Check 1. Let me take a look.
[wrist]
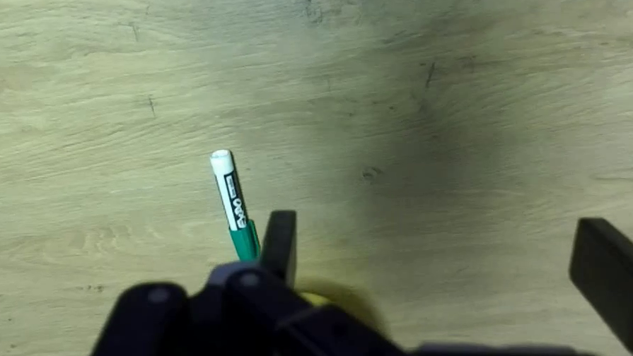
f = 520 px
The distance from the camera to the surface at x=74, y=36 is 0.426 metres.
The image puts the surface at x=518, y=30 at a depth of 0.427 metres.
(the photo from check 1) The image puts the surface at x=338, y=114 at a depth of 0.459 metres.
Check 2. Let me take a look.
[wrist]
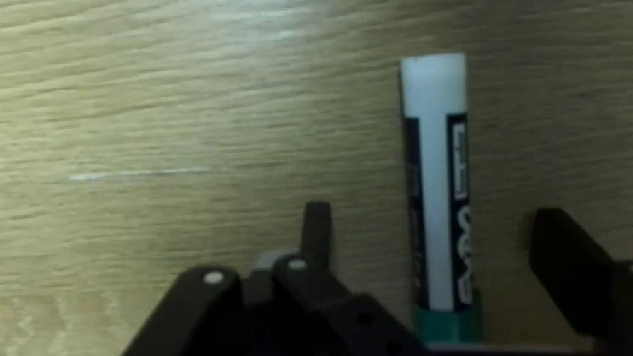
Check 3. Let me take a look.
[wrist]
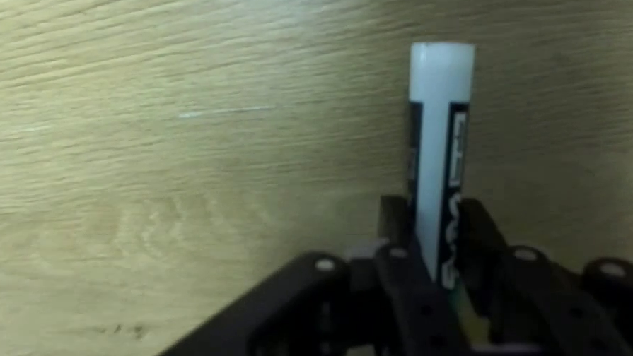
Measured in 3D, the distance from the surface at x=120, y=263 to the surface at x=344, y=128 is 0.136 metres.
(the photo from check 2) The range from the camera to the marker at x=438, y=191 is 0.165 metres.
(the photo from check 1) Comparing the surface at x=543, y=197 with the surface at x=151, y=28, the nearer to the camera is the surface at x=151, y=28.
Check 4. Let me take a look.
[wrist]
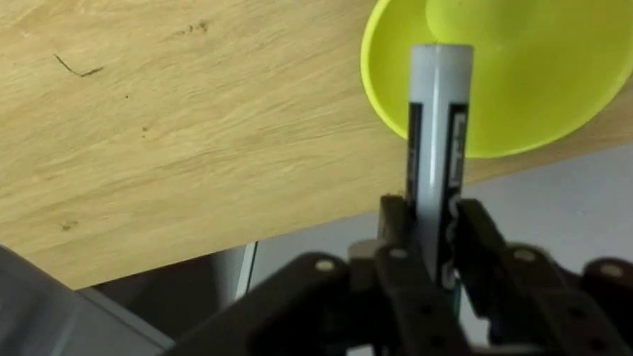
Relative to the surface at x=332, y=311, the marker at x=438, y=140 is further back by 0.032 metres.
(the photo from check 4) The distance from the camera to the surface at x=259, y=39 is 0.419 metres.
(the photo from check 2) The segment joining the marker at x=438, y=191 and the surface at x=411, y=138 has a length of 0.019 metres.
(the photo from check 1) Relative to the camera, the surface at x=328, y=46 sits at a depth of 0.432 metres.
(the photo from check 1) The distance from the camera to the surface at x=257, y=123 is 0.462 metres.
